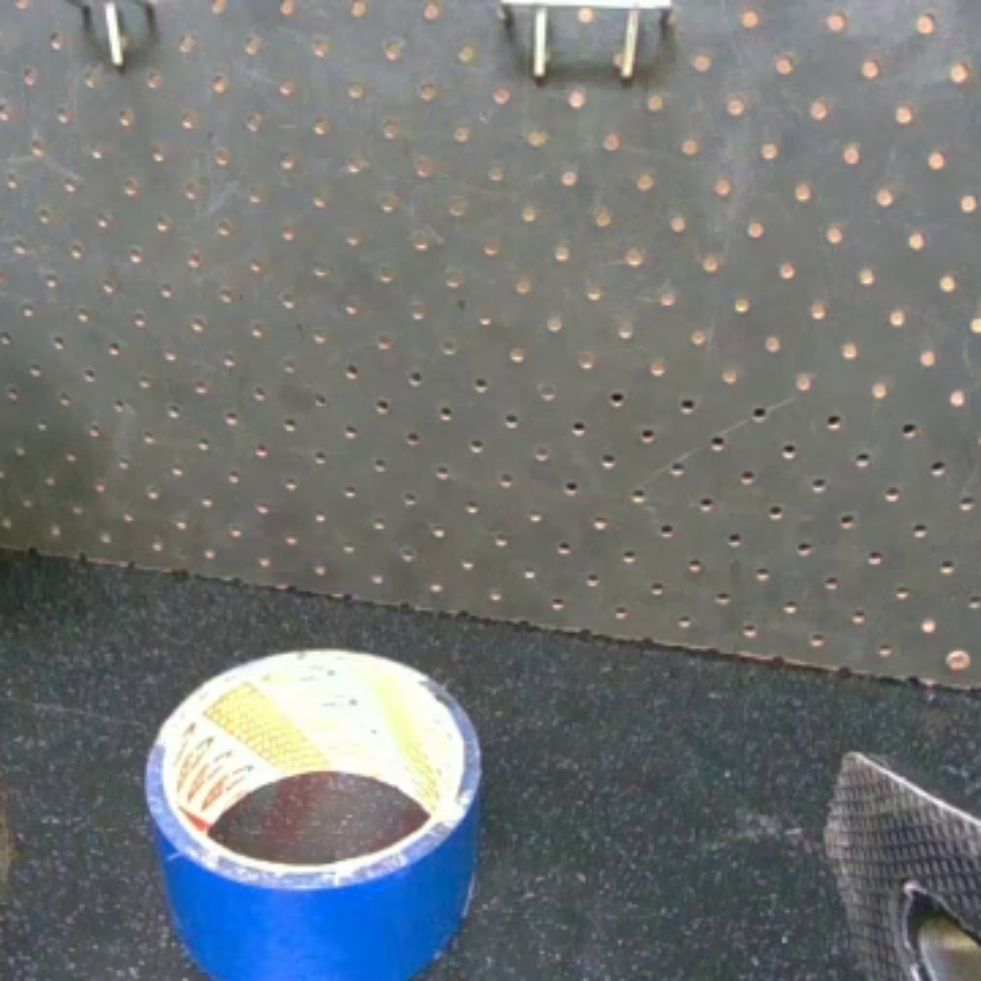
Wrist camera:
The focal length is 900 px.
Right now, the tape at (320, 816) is 209 mm from the gripper tips.
